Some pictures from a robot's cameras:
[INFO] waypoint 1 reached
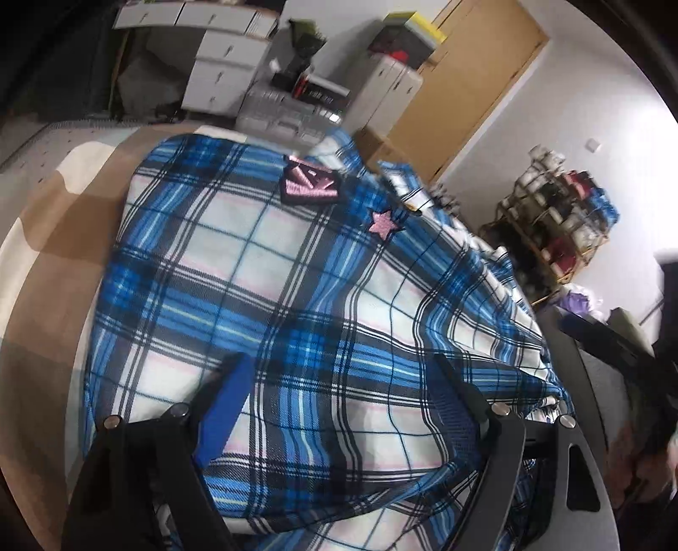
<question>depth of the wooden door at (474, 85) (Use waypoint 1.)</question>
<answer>136.0 centimetres.</answer>
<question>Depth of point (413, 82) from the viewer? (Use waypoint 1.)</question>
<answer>104.2 centimetres.</answer>
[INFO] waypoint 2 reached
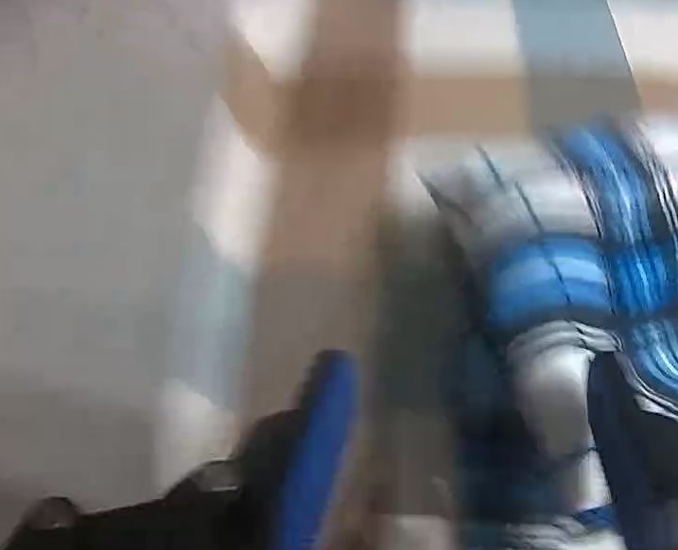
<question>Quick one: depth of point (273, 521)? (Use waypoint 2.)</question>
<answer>7.4 centimetres.</answer>
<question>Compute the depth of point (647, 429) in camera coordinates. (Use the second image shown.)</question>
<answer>8.1 centimetres.</answer>
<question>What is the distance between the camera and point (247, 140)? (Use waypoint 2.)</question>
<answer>28.6 centimetres.</answer>
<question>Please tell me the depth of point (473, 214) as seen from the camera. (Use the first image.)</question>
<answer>179.2 centimetres.</answer>
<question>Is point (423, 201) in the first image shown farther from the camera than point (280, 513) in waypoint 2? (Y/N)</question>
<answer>Y.</answer>
